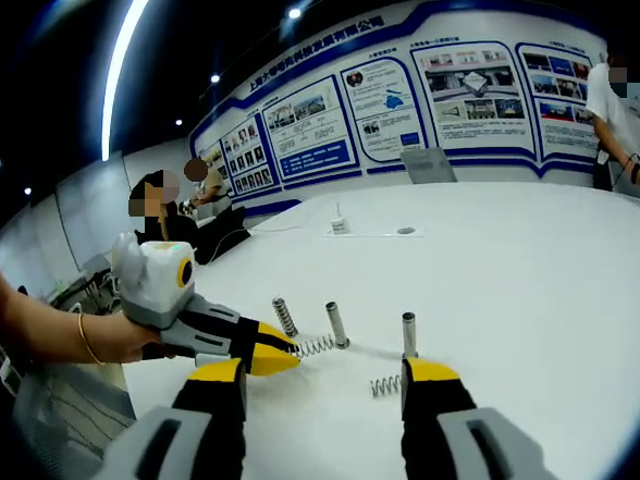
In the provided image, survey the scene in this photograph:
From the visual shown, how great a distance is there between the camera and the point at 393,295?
0.986ft

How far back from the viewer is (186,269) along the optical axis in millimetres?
178

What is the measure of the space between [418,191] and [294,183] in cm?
229.1

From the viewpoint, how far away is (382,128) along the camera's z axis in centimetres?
199.7

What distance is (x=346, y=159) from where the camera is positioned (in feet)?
7.812

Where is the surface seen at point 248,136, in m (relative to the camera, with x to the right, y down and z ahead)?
(-1.047, -1.530, 3.013)

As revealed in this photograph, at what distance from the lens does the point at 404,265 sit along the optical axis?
1.201 ft

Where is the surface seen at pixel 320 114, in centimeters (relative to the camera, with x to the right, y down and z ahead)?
(-0.1, -139.5, 227.6)

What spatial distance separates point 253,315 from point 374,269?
218mm

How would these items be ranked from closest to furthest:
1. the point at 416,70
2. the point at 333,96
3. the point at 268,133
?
1. the point at 416,70
2. the point at 333,96
3. the point at 268,133

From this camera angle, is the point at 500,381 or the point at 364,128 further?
the point at 364,128

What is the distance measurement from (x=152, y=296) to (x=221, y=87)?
13.186ft

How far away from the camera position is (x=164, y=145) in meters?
3.726

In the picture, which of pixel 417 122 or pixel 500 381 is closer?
pixel 500 381

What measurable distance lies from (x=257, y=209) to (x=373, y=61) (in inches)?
109.50

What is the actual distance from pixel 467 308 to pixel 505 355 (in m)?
0.086

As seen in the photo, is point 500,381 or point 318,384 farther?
point 318,384

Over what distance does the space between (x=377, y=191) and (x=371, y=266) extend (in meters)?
0.728

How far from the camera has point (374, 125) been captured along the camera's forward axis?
2022mm

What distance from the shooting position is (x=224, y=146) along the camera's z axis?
3.410 m

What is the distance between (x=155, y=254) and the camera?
152 millimetres

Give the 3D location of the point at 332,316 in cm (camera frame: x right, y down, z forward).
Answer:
(1.3, 7.7, 22.3)

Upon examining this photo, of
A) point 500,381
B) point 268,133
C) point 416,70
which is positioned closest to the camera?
point 500,381
